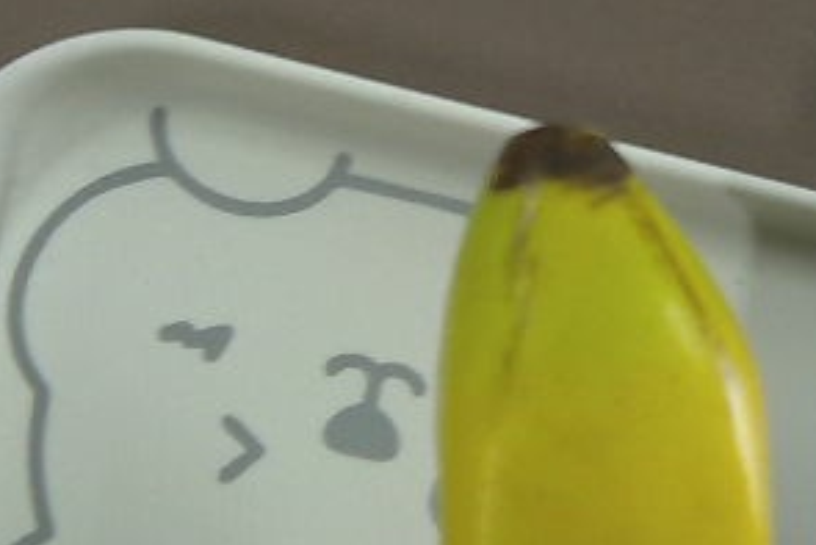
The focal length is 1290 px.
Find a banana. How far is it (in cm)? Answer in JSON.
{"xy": [598, 424], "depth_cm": 12.0}
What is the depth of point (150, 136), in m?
0.197
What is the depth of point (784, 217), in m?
0.201
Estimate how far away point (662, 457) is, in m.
0.120
